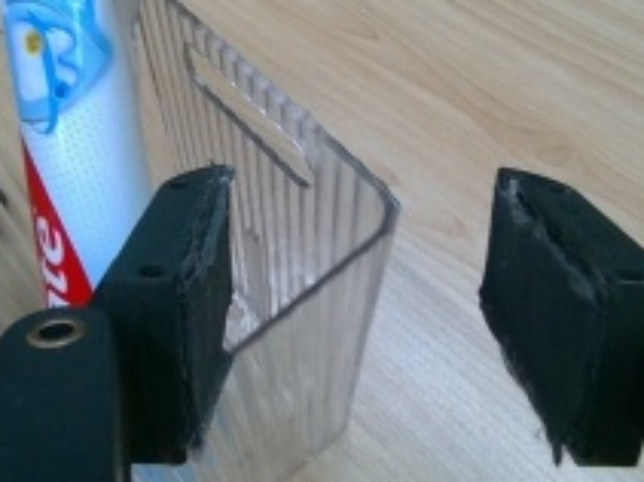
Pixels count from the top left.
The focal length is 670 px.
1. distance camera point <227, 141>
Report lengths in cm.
It's roughly 17.9 cm from the lens.
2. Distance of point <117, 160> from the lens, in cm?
I'd say 14.5 cm.
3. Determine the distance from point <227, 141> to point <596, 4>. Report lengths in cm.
Estimated: 24.6 cm.
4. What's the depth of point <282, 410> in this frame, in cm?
I'd say 15.3 cm.
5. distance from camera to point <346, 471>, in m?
Looks like 0.212 m.
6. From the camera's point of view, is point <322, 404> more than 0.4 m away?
no
